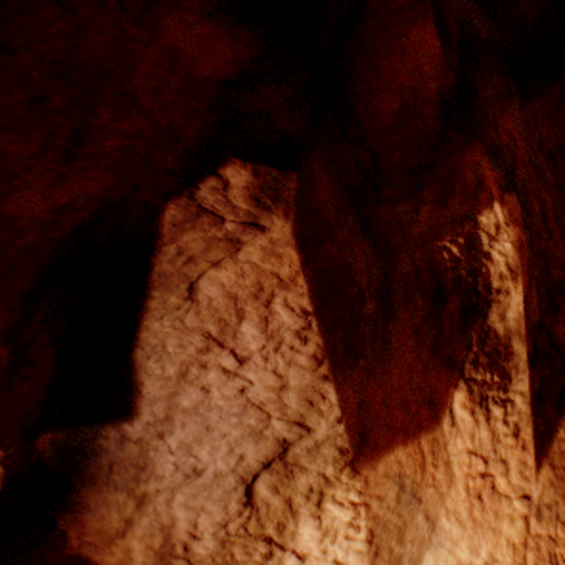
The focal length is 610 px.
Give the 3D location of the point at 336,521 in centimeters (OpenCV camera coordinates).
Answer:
(28, 107, 310)

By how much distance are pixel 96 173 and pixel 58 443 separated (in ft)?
3.62

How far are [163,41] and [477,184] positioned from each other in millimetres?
1843

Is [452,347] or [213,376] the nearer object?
[213,376]

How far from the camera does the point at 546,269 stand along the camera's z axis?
3838 mm

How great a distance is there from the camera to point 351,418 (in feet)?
9.99

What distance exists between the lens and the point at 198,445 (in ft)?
9.80

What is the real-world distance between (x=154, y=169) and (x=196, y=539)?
1636 millimetres

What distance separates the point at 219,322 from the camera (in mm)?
2822

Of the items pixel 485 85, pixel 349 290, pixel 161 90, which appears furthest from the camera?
pixel 485 85

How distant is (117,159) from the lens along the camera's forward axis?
2752 mm

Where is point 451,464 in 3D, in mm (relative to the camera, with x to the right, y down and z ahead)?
(894, 919, 3292)

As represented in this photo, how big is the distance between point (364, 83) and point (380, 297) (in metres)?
1.24

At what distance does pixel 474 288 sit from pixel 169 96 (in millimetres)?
1848

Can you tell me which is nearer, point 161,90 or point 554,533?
point 161,90

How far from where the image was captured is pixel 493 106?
142 inches

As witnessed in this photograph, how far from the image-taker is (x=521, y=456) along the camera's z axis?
3285 millimetres

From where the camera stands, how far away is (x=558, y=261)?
390cm

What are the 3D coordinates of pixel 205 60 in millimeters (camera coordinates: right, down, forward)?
(-363, -1080, 2939)

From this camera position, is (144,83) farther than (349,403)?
No

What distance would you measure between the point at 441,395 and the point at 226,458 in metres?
1.11

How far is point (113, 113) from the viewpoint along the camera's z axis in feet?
9.10

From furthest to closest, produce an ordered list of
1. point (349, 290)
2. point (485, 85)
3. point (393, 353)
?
point (485, 85) → point (393, 353) → point (349, 290)
